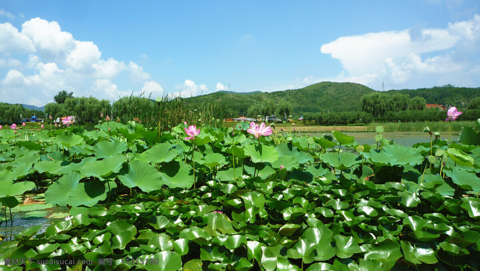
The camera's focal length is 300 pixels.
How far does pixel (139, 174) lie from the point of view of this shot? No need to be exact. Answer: 2.7 m
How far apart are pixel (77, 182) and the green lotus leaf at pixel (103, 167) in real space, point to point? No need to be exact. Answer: 0.3 m
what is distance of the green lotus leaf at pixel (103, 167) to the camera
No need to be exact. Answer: 2.7 m
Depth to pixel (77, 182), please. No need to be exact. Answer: 2.7 m
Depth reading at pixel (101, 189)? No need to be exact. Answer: 2.7 m
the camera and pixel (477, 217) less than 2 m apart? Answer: no
